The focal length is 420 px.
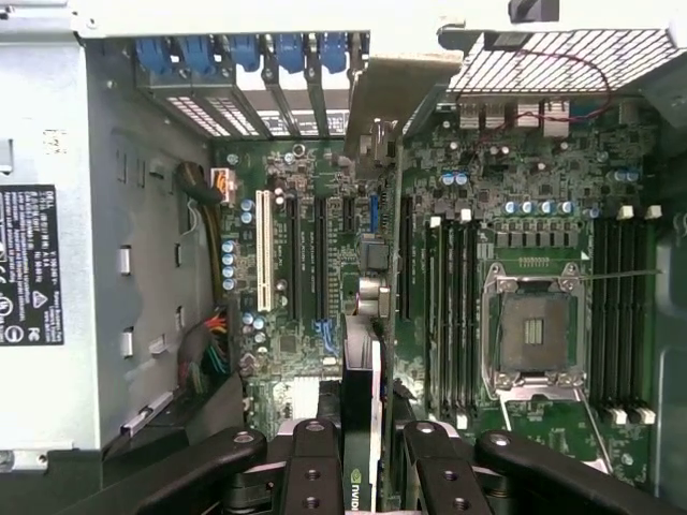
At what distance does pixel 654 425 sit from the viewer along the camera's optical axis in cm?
31.3

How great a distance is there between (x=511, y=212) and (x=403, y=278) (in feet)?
0.303

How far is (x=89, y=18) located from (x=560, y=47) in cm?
19.8

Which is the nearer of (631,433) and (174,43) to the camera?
(174,43)

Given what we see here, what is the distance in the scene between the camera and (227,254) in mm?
305

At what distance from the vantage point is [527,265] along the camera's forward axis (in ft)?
1.018

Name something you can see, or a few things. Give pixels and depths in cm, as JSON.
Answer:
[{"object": "gpu", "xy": [363, 417], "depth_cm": 12.2}, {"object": "processor socket", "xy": [537, 333], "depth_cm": 31.2}]

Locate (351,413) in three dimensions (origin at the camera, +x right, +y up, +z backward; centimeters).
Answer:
(0.3, -4.4, -12.2)

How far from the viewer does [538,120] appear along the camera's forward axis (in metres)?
0.278

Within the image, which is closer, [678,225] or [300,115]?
[300,115]

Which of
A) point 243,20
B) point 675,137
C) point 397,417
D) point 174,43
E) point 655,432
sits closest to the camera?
point 397,417

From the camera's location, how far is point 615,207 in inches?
11.93

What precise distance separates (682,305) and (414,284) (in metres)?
0.183

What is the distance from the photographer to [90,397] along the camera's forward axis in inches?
6.70

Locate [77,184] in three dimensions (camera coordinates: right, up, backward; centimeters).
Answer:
(-10.5, 3.1, -16.6)

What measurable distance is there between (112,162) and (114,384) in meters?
0.097

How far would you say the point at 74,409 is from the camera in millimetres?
170

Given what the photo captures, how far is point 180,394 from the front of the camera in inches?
9.53
